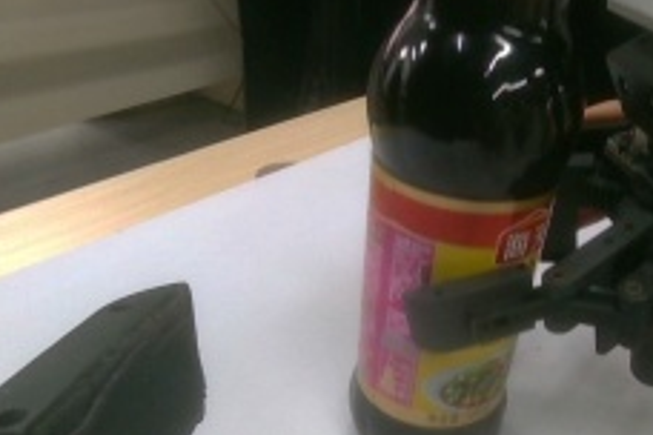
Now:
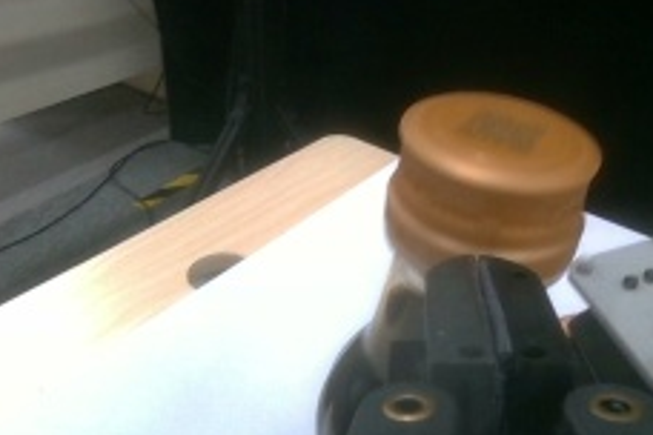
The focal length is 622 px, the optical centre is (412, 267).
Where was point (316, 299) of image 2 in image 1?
hidden
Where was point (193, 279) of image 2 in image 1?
[259, 173]
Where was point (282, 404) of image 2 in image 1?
[331, 262]
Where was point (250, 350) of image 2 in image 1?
[305, 223]
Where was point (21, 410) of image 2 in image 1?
[96, 243]
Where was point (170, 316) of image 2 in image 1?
[234, 193]
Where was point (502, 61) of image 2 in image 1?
hidden
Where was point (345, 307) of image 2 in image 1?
hidden
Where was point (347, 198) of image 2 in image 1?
hidden
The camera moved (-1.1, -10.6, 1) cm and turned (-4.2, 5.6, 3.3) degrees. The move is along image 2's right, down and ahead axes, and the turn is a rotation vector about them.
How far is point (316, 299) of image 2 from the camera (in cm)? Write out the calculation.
In image 1: hidden, so can't triangulate
Depth: about 43.2 cm
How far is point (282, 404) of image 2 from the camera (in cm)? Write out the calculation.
In image 1: (331, 262)
Lens distortion: small
Without the rotation = (331, 262) rotated by (4.2, -5.6, -3.3) degrees = (266, 222)
Disparity in y = 222 - 404 = -182 px
Pixels from centre = 222 - 267 = -45 px
Depth = (focal length * move down - pixels from centre * move ahead) / disparity = (622 * (-10.6) - (-45) * 1) / (-182) = (-6593.2 - (-45)) / (-182) = -6548.2 / (-182) = 36.0 cm
